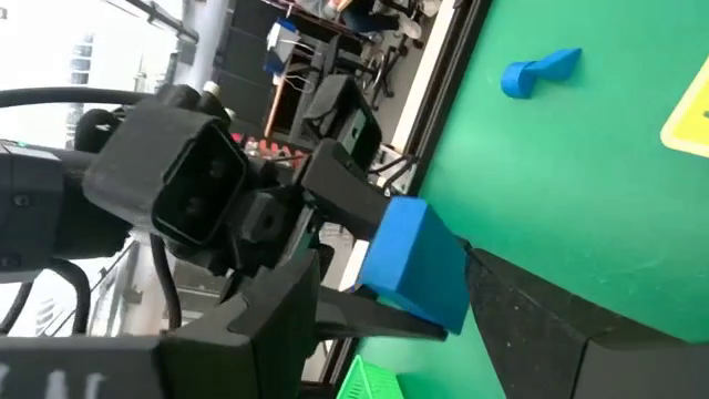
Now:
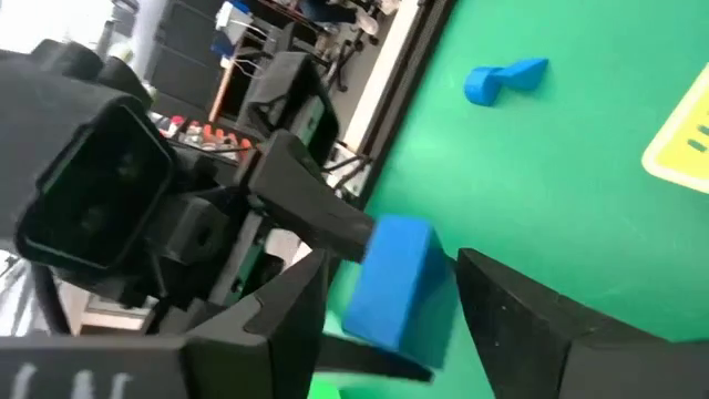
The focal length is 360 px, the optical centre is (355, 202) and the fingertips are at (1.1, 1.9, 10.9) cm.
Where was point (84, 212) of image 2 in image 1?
[187, 201]
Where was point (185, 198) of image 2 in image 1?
[255, 193]
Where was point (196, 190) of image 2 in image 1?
[263, 187]
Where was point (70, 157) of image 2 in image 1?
[181, 162]
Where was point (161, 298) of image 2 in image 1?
[236, 270]
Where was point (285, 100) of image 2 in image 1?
[333, 114]
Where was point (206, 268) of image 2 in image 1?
[270, 246]
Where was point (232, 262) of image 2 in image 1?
[290, 244]
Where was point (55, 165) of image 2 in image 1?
[173, 167]
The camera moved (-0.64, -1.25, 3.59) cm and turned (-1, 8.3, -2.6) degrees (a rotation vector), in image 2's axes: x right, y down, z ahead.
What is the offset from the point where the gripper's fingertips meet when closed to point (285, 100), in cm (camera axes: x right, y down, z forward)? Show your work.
Match in image 1: (333, 114)
Lens distortion: small
Without the rotation = (333, 114) rotated by (1, -8.3, 2.6) degrees = (284, 103)
Shift in y = 103 − 100 = 3 px, too small to triangulate
Estimated depth ≈ 16.1 cm
Right of the camera = (x − centre x) × depth ÷ focal length = (285 − 355) × 16.1 ÷ 360 = -3.1 cm
Down from the camera = (y − centre y) × depth ÷ focal length = (100 − 202) × 16.1 ÷ 360 = -4.6 cm
Offset = (right, down, depth) − fingertips = (-3.1, -4.6, 16.1) − (1.1, 1.9, 10.9) = (-4.2, -6.5, 5.2) cm
Between the fingers? no
